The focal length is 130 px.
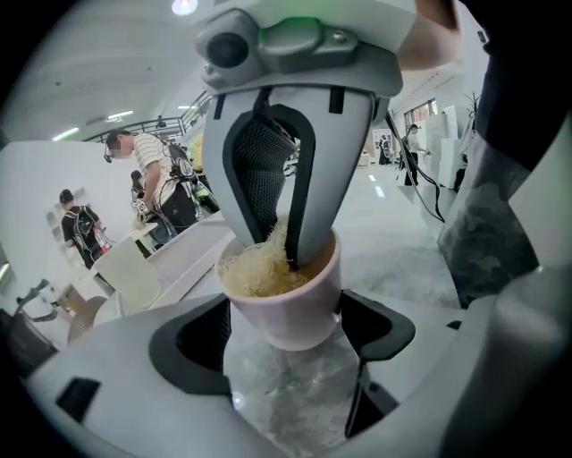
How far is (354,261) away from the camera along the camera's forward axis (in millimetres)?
168

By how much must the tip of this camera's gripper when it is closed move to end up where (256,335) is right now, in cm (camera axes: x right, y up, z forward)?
(-3.8, -5.3, 0.2)

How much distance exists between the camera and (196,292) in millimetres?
173

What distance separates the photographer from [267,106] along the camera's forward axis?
0.07 meters

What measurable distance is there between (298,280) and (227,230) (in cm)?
28.4

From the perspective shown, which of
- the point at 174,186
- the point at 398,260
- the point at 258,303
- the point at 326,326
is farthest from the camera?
the point at 174,186

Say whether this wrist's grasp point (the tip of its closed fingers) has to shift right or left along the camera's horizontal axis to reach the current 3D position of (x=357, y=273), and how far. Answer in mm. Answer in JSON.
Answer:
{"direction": "right", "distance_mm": 79}

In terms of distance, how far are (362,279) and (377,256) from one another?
4.7 centimetres

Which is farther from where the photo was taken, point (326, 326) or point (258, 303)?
point (326, 326)

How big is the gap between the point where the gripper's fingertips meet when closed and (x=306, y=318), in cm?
4.6

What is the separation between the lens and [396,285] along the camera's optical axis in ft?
0.39

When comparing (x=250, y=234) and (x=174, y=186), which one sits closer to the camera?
(x=250, y=234)

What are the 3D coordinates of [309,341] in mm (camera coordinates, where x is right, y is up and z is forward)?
(16, -80, 78)

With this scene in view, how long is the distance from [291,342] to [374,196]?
38.9 centimetres

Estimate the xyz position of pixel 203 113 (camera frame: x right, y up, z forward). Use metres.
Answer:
(-2.595, 3.572, 3.027)

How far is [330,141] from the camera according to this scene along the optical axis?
63mm

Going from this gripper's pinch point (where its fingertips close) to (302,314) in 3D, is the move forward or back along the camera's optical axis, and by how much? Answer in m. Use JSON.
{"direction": "back", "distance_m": 0.048}

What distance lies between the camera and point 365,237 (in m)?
0.20

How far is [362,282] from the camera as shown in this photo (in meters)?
0.14

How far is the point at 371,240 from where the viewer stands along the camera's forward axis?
0.19 meters

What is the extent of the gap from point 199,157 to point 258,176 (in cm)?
38.0

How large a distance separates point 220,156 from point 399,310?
0.21 meters

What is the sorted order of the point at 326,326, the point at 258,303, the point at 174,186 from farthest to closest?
the point at 174,186 > the point at 326,326 > the point at 258,303

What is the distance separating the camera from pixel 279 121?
2.91 inches

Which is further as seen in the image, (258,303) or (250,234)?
(250,234)

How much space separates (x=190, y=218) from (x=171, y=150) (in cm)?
57.1

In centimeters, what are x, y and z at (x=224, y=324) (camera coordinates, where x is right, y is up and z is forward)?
(-2.9, -4.5, 5.2)
